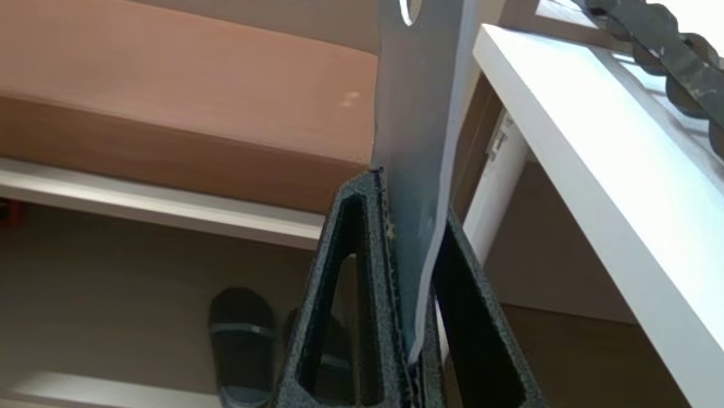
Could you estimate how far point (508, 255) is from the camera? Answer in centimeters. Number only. 152.0
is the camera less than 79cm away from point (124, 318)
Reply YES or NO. NO
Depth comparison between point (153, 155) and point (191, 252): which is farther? point (191, 252)
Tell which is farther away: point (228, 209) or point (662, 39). point (228, 209)
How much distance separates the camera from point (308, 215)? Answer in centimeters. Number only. 93.4
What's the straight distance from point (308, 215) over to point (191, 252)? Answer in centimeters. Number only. 50.3
